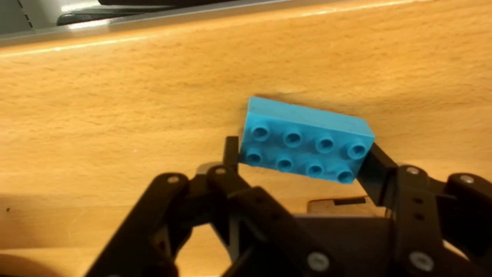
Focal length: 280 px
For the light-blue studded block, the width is 0.036 meters.
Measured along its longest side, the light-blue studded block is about 0.065 meters.
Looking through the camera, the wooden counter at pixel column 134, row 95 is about 0.166 meters away.
